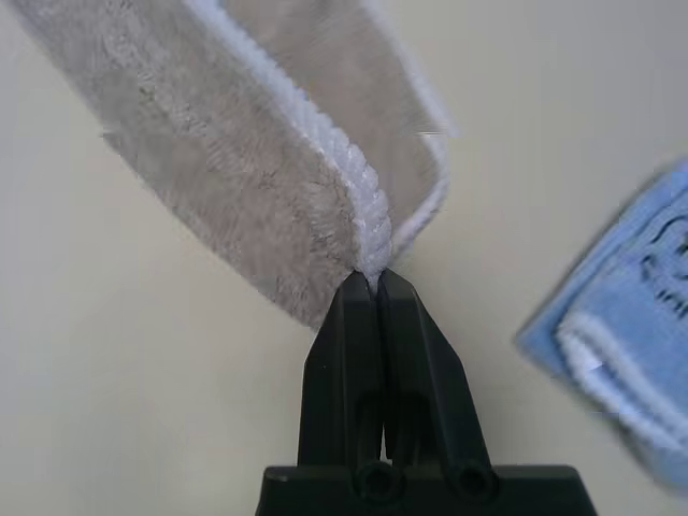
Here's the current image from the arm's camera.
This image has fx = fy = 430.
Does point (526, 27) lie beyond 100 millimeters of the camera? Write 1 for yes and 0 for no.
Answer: 1
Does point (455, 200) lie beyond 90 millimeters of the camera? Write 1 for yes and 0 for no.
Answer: 1
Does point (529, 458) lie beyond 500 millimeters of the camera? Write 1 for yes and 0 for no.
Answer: 0
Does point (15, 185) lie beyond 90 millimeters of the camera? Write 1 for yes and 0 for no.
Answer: 1
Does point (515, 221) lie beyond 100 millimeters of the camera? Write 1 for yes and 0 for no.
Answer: 1
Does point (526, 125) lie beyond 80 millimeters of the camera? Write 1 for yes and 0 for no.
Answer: 1
